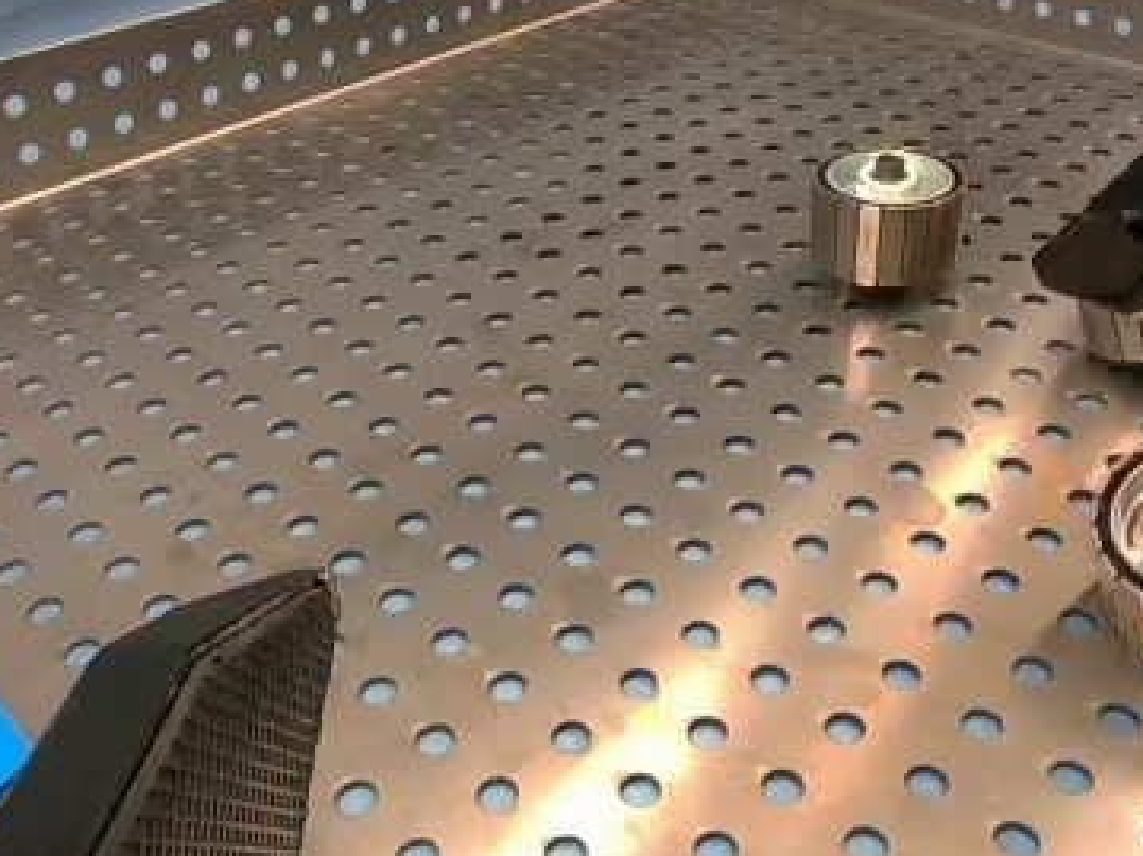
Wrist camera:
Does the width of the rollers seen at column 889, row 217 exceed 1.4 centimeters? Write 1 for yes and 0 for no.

1

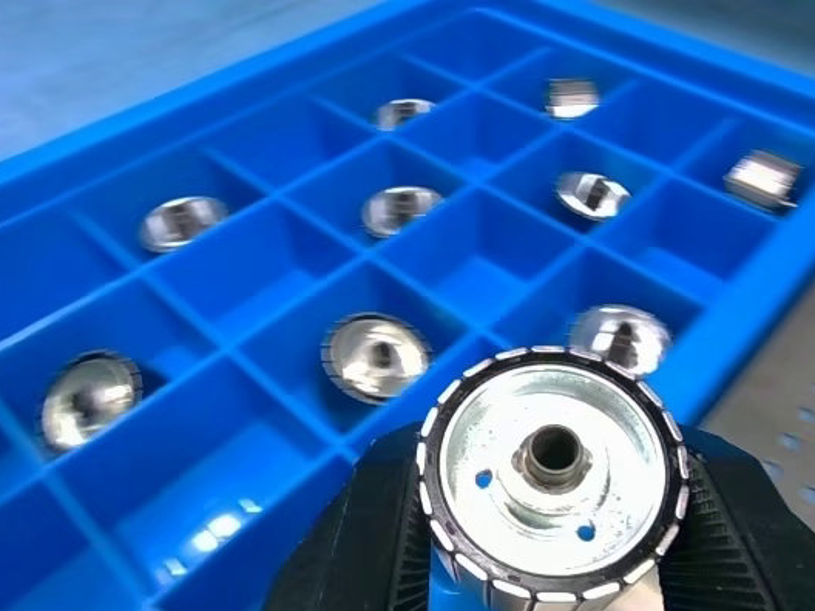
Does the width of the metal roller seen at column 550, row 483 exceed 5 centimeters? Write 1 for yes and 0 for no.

0

